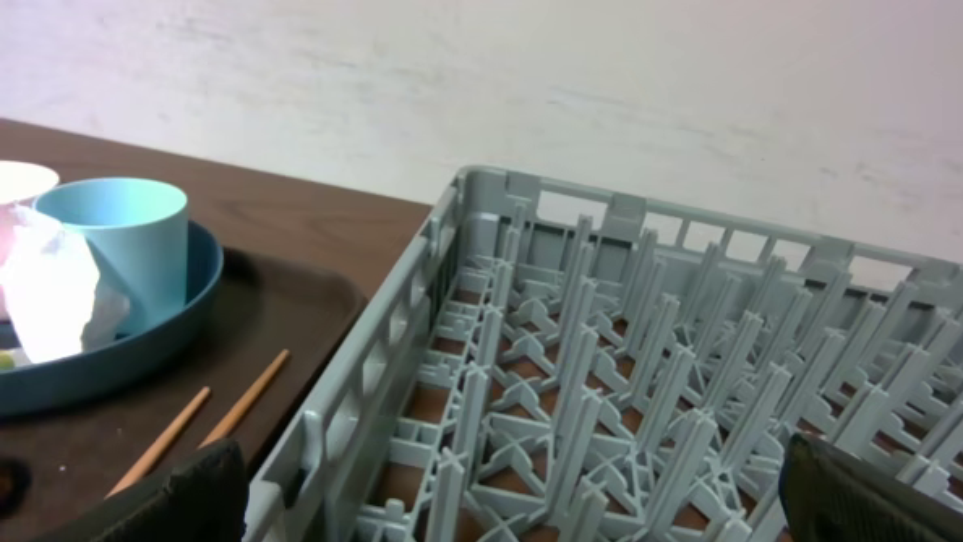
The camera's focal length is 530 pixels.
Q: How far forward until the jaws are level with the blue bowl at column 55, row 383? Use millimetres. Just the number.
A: 142
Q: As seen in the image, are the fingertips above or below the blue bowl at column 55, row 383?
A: below
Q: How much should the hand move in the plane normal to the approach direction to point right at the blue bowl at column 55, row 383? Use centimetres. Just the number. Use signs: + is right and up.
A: [-22.8, -7.9]
